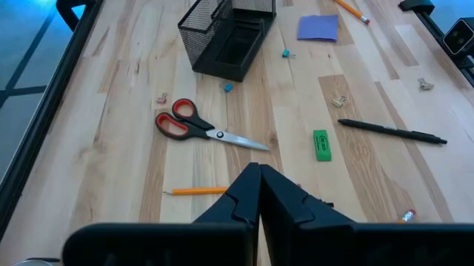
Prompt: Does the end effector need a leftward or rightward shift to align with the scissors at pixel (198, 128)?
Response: With the gripper as reference, the scissors at pixel (198, 128) sits to the left.

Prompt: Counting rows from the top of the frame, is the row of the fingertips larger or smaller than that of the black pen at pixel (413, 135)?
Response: The row number is larger for the fingertips.

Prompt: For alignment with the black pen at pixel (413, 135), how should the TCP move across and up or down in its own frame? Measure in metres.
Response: Aligning the claw with the black pen at pixel (413, 135) in gripper coordinates takes 0.242m to the right and 0.062m down.

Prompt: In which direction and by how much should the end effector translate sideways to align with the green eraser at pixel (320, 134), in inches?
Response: Measured left/right from the fingertips, the green eraser at pixel (320, 134) sits 4.4in to the right.

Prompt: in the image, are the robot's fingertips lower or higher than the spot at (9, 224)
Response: In the image, the robot's fingertips appear higher than the spot at (9, 224).

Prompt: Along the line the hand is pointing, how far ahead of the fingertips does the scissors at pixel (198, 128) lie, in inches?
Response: Along where the gripper points, the separation between its tips and the scissors at pixel (198, 128) is 10.7in.

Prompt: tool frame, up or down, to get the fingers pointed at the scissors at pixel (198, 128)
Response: To aim directly at the scissors at pixel (198, 128), the end effector must shift, in its own frame, down.

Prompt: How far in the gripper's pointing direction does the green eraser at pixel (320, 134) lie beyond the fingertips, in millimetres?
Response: The green eraser at pixel (320, 134) lies ahead of the gripper tips, along the gripper axis, by 243mm.

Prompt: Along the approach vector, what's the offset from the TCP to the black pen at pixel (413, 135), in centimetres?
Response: To be level with the black pen at pixel (413, 135), the gripper must still advance 22.6cm.

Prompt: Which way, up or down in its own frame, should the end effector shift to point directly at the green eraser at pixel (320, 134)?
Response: In the gripper's own frame, the vertical direction toward the green eraser at pixel (320, 134) is down.

